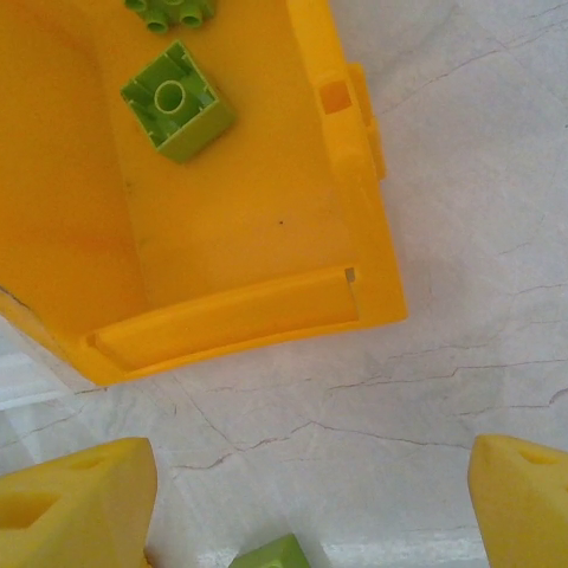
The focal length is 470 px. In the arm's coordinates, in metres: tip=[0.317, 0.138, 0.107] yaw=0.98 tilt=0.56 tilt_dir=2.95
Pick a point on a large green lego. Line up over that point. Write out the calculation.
Large green lego: pixel (181, 111)
Where the gripper would land: (367, 385)
Error right in the picture ≈ -0.065 m
Error up in the picture ≈ 0.107 m
Picture right, in the arm's axes = (cos(yaw), sin(yaw)) = (cos(0.98), sin(0.98)) = (0.557, 0.830)
Picture up, in the arm's axes = (-sin(yaw), cos(yaw)) = (-0.830, 0.557)
Move = error right · picture right + error up · picture up = -0.065 · (0.557, 0.830) + 0.107 · (-0.830, 0.557) = (-0.125, 0.006) m
Goal = tip + move = (0.317, 0.138) + (-0.125, 0.006) = (0.192, 0.144) m
Length of the move = √((-0.125)² + 0.006²) = 0.125 m
Lined up already (within 0.02 m)? 0.125 ≥ 0.02, so no
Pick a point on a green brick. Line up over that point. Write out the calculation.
Green brick: pixel (278, 549)
Where the gripper would land: (367, 385)
Error right in the picture ≈ -0.035 m
Error up in the picture ≈ -0.064 m
Picture right, in the arm's axes = (cos(yaw), sin(yaw)) = (cos(0.98), sin(0.98)) = (0.557, 0.830)
Picture up, in the arm's axes = (-sin(yaw), cos(yaw)) = (-0.830, 0.557)
Move = error right · picture right + error up · picture up = -0.035 · (0.557, 0.830) + (-0.064) · (-0.830, 0.557) = (0.034, -0.065) m
Goal = tip + move = (0.317, 0.138) + (0.034, -0.065) = (0.351, 0.073) m
Length of the move = √(0.034² + (-0.065)²) = 0.073 m
Lined up already (within 0.02 m)? 0.073 ≥ 0.02, so no
